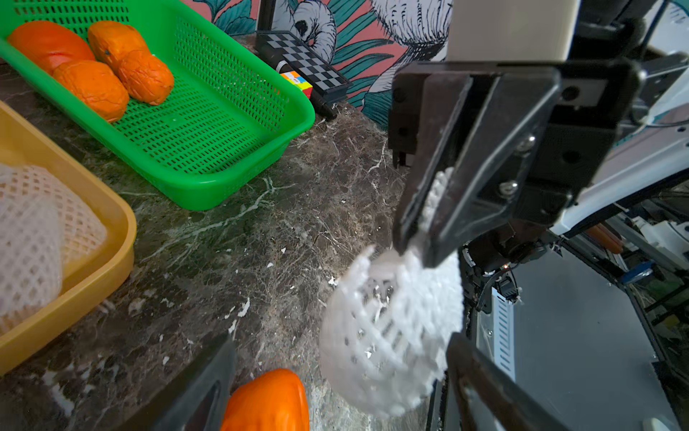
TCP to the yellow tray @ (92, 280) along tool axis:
8 centimetres
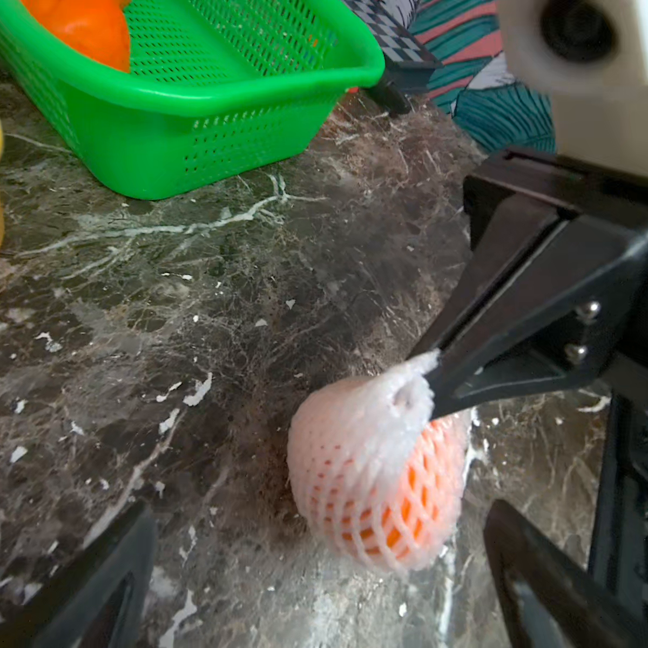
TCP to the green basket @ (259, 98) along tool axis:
16 centimetres
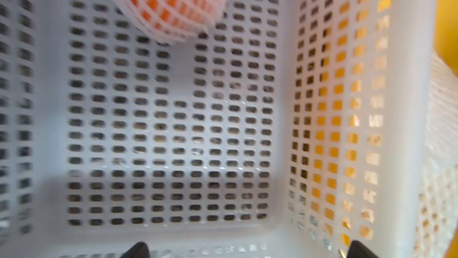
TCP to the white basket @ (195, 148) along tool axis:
10 centimetres
